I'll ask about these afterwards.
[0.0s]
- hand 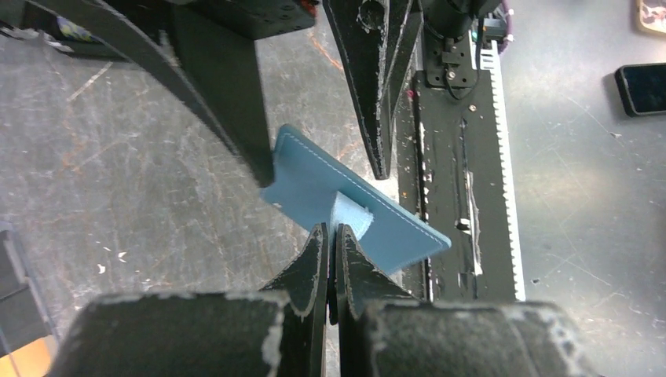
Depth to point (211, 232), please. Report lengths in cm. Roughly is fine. 40 cm
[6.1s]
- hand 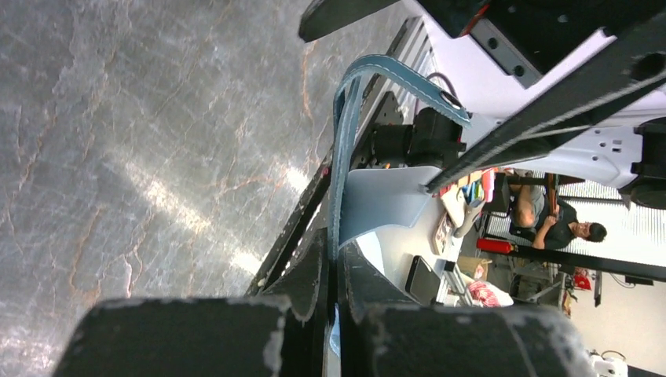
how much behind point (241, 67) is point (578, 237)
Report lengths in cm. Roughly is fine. 328 cm
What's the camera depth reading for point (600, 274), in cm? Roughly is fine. 401 cm
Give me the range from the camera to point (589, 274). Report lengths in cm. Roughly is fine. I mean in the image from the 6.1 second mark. 408 cm
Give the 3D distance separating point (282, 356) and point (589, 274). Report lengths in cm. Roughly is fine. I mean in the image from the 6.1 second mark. 516 cm
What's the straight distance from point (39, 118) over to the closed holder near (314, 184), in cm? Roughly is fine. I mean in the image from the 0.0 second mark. 42 cm
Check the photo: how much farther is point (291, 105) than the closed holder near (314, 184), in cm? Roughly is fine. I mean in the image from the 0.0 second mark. 26 cm
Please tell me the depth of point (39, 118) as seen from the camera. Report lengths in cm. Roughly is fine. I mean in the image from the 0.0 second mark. 40 cm
